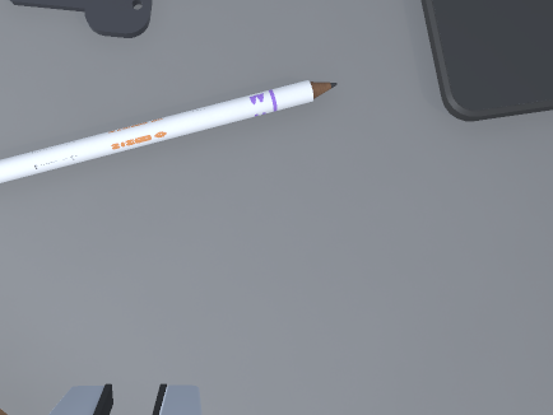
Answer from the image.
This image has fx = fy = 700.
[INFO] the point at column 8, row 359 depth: 9.3 in
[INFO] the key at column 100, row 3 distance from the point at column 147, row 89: 1.4 in
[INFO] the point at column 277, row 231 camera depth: 9.8 in
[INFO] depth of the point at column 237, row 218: 9.8 in
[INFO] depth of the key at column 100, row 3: 10.3 in
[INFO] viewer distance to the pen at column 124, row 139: 9.7 in
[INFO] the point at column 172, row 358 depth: 9.4 in
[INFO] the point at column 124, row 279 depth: 9.6 in
